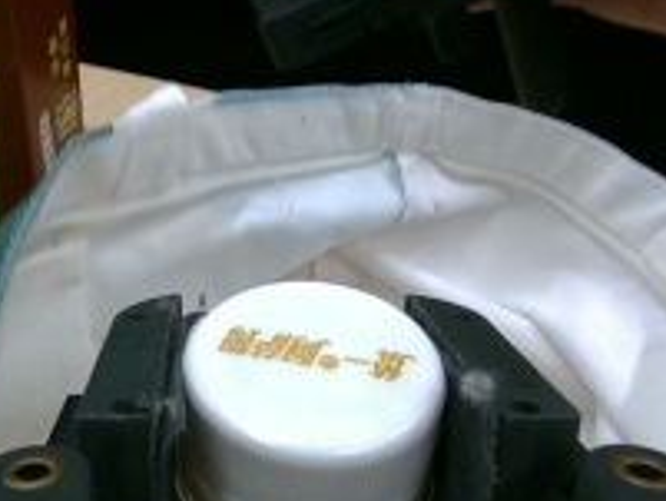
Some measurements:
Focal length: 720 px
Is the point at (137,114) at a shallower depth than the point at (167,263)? Yes
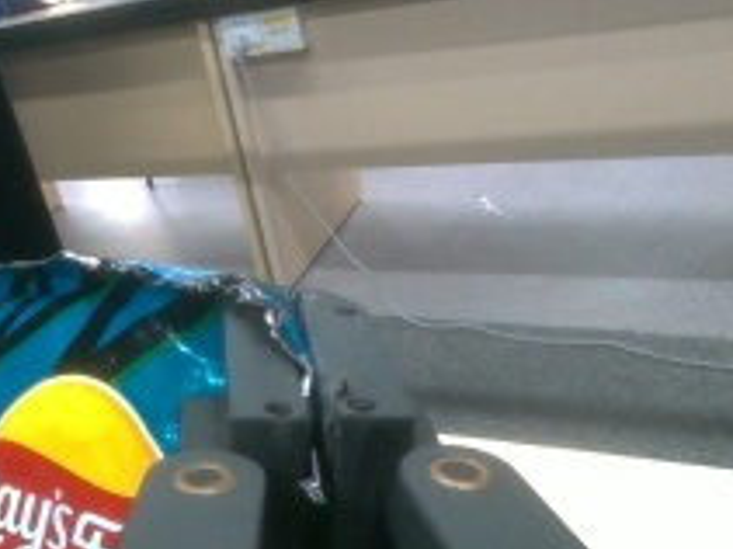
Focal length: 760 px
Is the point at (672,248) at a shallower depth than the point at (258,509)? No
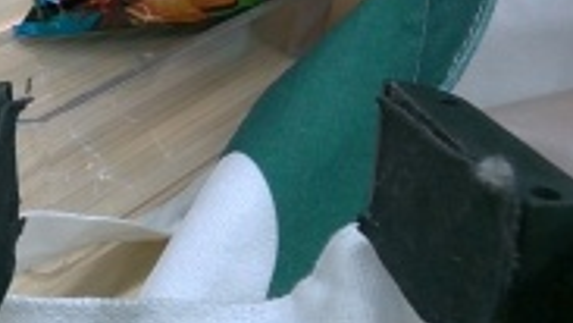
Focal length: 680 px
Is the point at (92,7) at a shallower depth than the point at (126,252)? No
